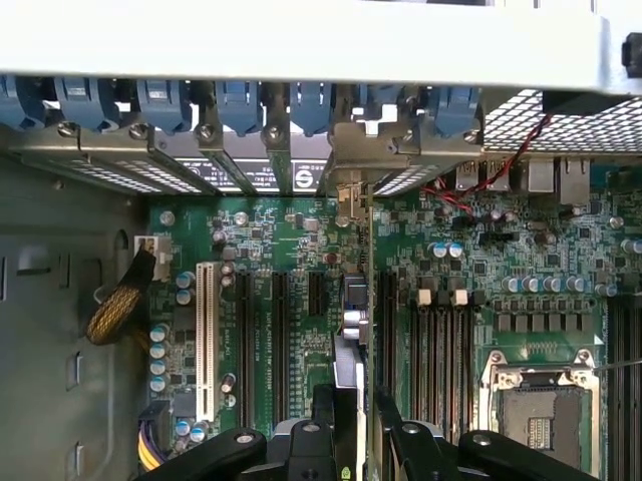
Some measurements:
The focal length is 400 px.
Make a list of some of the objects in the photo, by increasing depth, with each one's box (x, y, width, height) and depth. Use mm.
1. blue plastic clip: [54, 77, 66, 55], 103 mm
2. blue plastic clip: [136, 80, 56, 54], 104 mm
3. blue plastic clip: [216, 81, 48, 55], 105 mm
4. blue plastic clip: [290, 82, 42, 55], 106 mm
5. blue plastic clip: [428, 87, 51, 50], 109 mm
6. yellow wire: [138, 433, 21, 38], 188 mm
7. white PCI slot: [196, 263, 24, 159], 215 mm
8. blue capacitor: [176, 272, 20, 18], 221 mm
9. black memory slot: [236, 272, 20, 156], 224 mm
10. black memory slot: [272, 273, 18, 152], 227 mm
11. black memory slot: [377, 272, 20, 123], 228 mm
12. black memory slot: [409, 304, 19, 117], 232 mm
13. black memory slot: [423, 307, 50, 137], 232 mm
14. green motherboard: [150, 191, 492, 284], 236 mm
15. black memory slot: [607, 298, 35, 183], 239 mm

